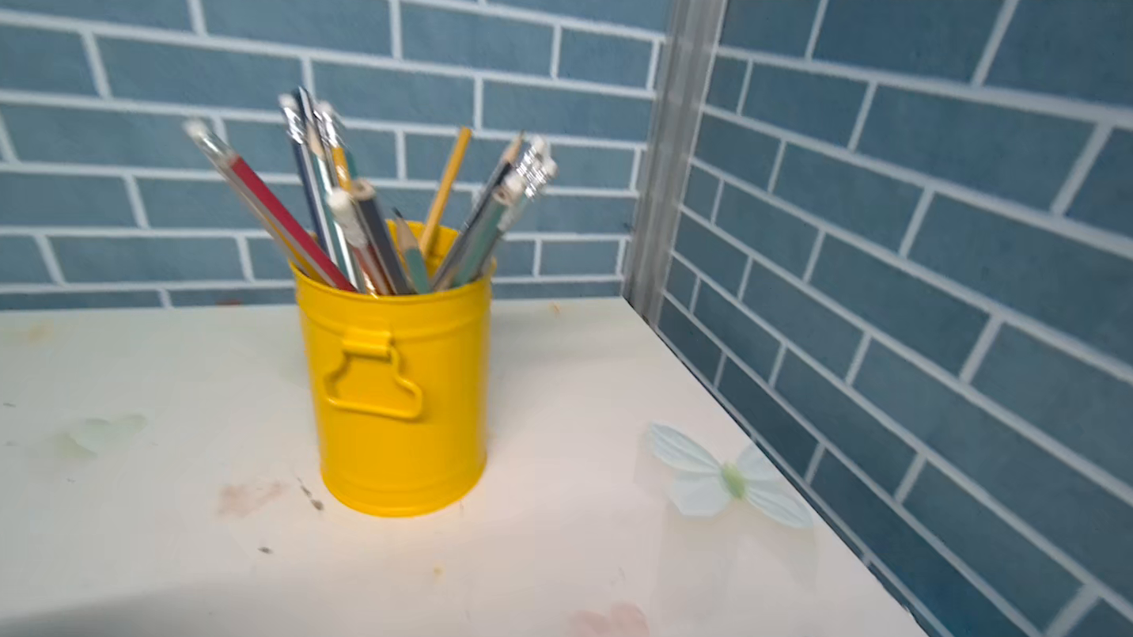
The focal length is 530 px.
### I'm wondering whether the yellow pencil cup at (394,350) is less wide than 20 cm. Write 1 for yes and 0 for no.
1

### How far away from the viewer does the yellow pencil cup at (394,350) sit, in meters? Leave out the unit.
0.231

